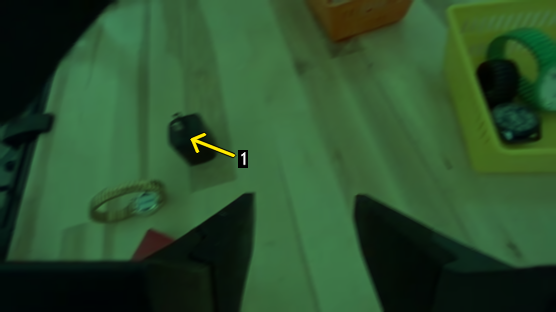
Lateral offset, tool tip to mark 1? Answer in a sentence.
Compared with the fingertips, mark 1 sits off to the side by 8.8 centimetres to the left.
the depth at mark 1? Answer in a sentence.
The range from the camera to mark 1 is 25.2 centimetres.
